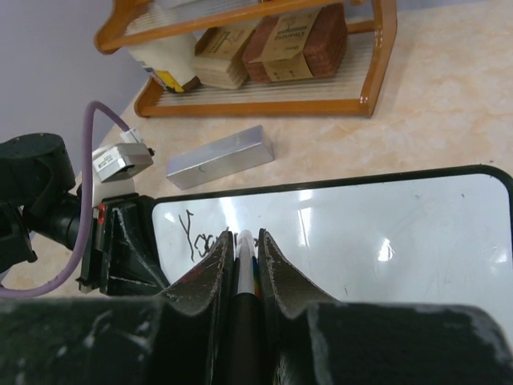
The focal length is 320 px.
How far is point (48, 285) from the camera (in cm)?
24.1
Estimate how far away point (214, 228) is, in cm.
28.3
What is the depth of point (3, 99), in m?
0.608
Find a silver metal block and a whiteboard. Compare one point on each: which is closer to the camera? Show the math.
Silver metal block: at (244, 150), depth ≈ 44.9 cm
Whiteboard: at (428, 241), depth ≈ 20.7 cm
Compare the depths: 20.7 < 44.9
Closer: whiteboard
